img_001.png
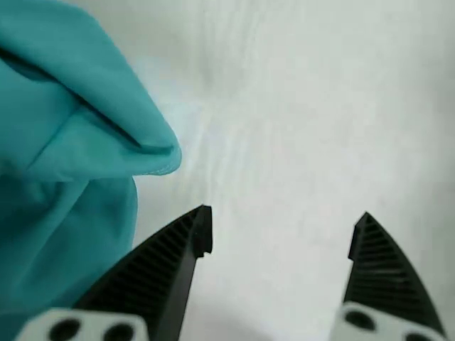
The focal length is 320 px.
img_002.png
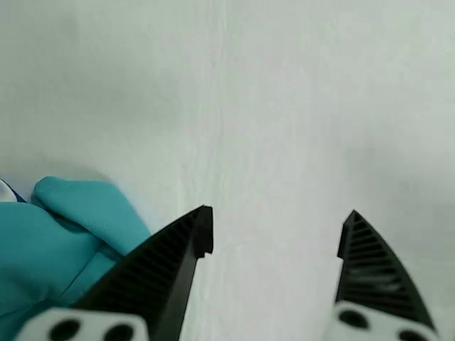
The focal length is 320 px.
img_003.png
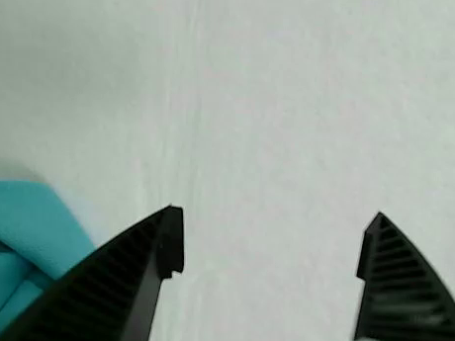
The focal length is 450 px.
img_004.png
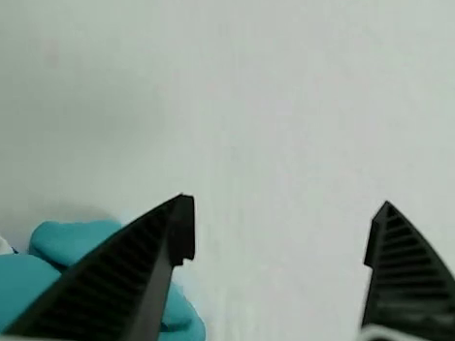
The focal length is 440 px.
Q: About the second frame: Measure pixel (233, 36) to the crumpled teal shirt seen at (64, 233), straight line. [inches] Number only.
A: 6.9
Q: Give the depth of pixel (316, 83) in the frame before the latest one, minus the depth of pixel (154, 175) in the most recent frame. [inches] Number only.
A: -1.5
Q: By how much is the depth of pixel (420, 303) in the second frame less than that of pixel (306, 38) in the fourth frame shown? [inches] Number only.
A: 7.1
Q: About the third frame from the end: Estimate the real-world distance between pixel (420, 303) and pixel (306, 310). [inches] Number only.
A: 7.1
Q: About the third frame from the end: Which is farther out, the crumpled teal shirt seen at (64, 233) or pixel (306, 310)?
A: pixel (306, 310)
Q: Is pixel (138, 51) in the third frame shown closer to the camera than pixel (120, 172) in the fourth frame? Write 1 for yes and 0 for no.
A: 1
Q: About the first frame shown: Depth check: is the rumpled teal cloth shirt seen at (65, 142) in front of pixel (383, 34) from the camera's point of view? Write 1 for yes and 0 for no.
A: 1
